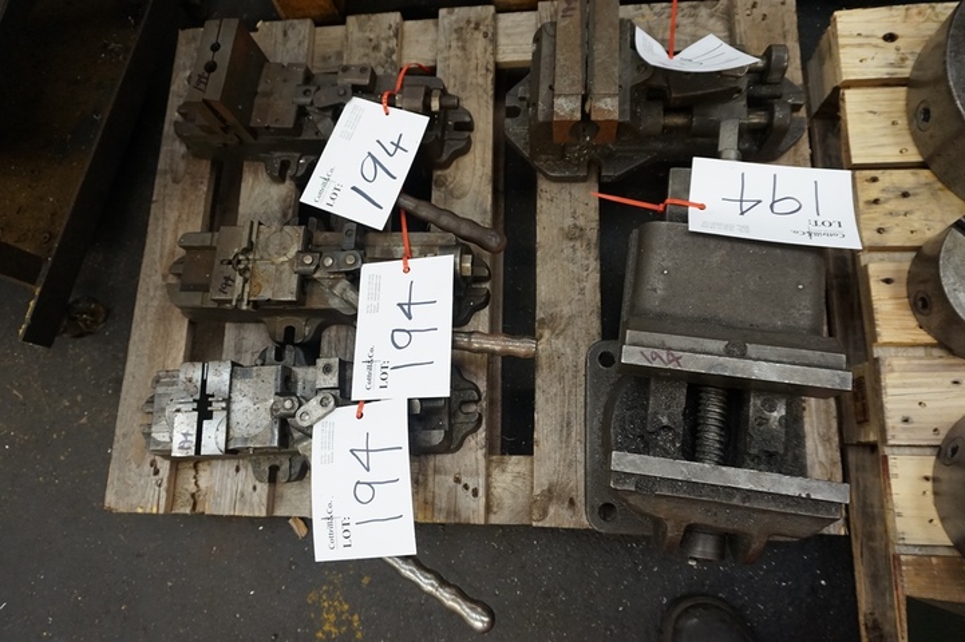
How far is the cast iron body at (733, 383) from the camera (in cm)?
54.4
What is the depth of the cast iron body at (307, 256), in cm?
64.1
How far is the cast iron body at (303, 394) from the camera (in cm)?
60.9
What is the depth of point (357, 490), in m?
0.542
